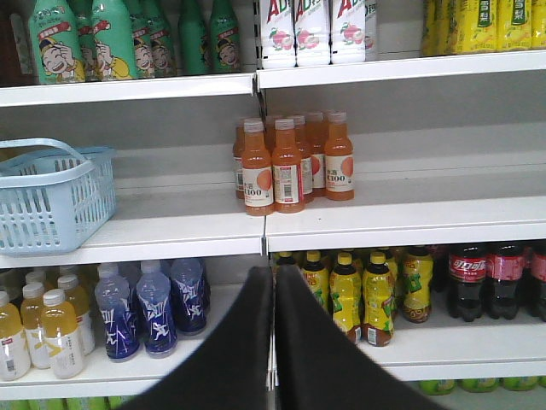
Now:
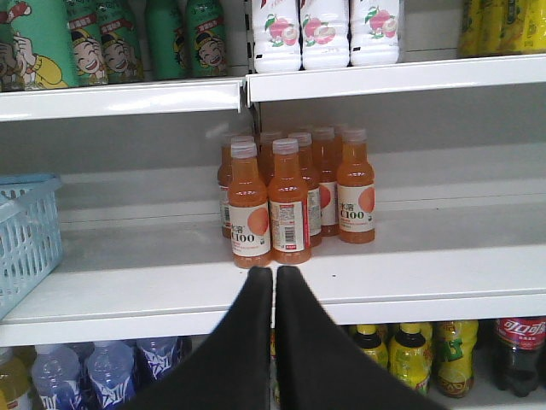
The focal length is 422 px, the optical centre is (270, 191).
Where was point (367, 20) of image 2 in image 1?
[341, 31]
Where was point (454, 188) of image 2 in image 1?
[420, 162]
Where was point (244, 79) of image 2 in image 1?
[255, 73]
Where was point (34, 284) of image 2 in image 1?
[98, 227]
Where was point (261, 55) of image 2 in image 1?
[267, 57]
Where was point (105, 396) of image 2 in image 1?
[149, 311]
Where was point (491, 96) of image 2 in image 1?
[448, 88]
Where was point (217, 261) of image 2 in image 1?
[233, 212]
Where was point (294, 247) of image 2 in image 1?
[291, 200]
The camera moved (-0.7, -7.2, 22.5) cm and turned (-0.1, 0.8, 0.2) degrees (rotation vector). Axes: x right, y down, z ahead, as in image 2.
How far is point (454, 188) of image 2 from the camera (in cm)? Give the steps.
In image 1: (420, 162)
Lens distortion: small
Corrected for the turn = (420, 162) rotated by (0.1, -0.8, -0.2) degrees = (413, 161)
Shift in x = 413 - 454 = -41 px
Pixels from centre = 413 - 270 = 143 px
Depth = (focal length * move right - pixels from centre * move ahead) / shift = (422 * (-0.7) - 143 * 22.5) / (-41) = (-295.4 - 3217.5) / (-41) = -3512.9 / (-41) = 85.7 cm
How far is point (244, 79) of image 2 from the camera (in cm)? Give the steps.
In image 1: (255, 73)
Lens distortion: small
Corrected for the turn = (255, 73) rotated by (0.1, -0.8, -0.2) degrees = (249, 72)
Shift in y = 72 - 79 = -7 px, too small to triangulate
Depth by eye ≈ 49.8 cm
